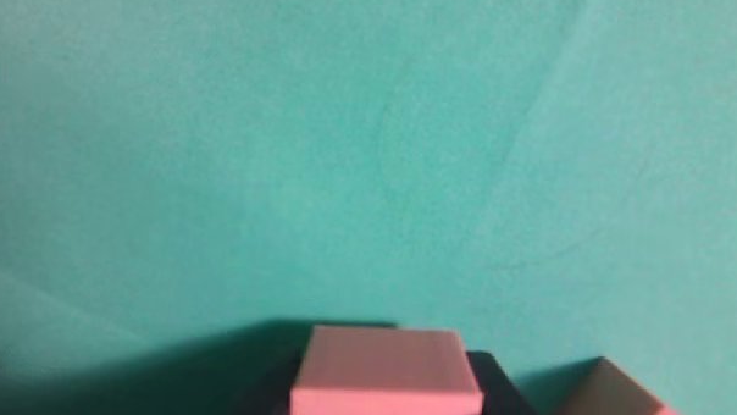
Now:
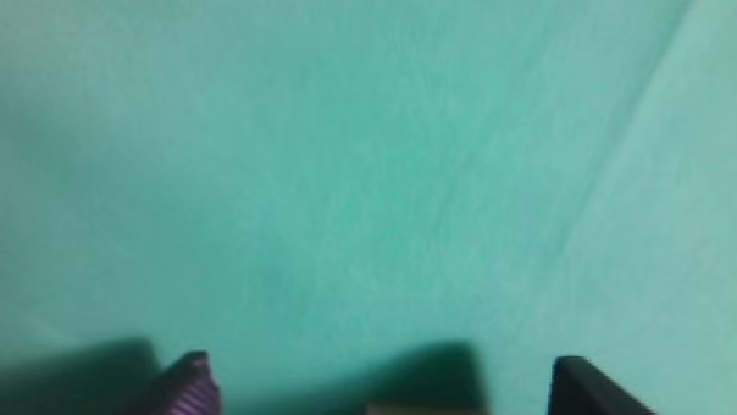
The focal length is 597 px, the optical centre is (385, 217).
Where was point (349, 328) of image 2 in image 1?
[291, 247]
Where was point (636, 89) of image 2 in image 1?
out of view
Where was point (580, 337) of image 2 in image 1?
[526, 245]
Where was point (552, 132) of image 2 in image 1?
[492, 32]
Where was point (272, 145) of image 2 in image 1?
[198, 57]
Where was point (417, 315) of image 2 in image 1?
[360, 230]
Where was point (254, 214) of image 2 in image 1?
[184, 131]
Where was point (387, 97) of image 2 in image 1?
[317, 0]
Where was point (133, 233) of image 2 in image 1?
[57, 156]
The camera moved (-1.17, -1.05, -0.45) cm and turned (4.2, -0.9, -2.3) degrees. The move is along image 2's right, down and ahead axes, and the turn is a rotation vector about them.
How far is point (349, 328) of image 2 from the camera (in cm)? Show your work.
Match in image 1: (291, 247)
Lens distortion: small
Without the rotation = (291, 247) rotated by (-4.2, 0.9, 2.3) degrees = (298, 287)
Shift in x = 298 - 349 = -51 px
Pixels from centre = 298 - 385 = -87 px
Depth = (focal length · move right - pixels from centre · move ahead) / shift = (597 · (-1.17) - (-87) · (-0.45)) / (-51) = (-698.49 - 39.15) / (-51) = -737.64 / (-51) = 14.5 cm
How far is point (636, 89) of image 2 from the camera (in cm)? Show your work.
Match in image 1: out of view, so can't triangulate
Estimated depth ≈ 14.1 cm
